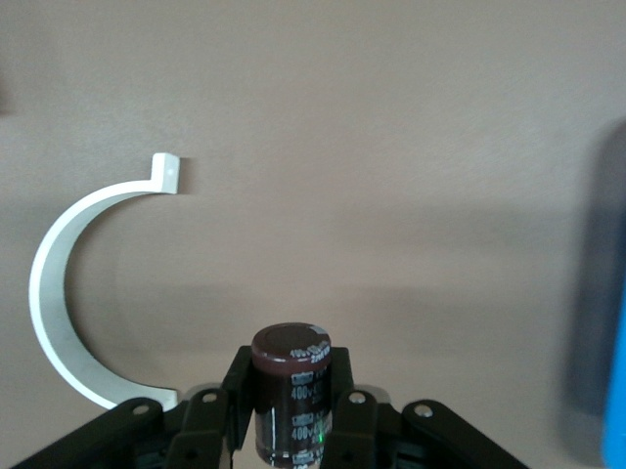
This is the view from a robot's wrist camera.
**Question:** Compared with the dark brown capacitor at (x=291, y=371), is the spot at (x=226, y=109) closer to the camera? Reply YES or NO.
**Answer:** NO.

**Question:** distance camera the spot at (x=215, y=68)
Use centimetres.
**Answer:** 25.2cm.

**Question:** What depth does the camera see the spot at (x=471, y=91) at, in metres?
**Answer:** 0.253m.

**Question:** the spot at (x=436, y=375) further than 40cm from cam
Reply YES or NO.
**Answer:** NO.

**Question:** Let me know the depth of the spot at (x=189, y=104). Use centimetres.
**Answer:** 25.5cm.

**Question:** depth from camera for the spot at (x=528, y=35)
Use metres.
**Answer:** 0.248m.

